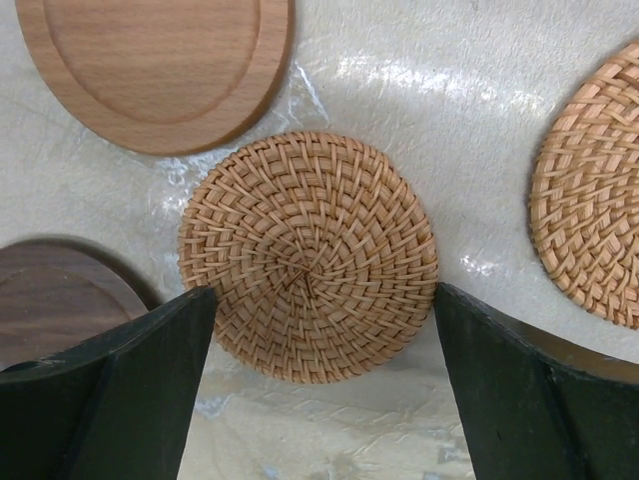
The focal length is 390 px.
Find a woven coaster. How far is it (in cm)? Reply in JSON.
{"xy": [310, 237], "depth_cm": 14.1}
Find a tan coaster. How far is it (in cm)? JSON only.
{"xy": [167, 77], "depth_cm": 12.9}
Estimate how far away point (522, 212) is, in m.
0.14
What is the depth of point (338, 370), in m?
0.15
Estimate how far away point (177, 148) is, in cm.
13.6
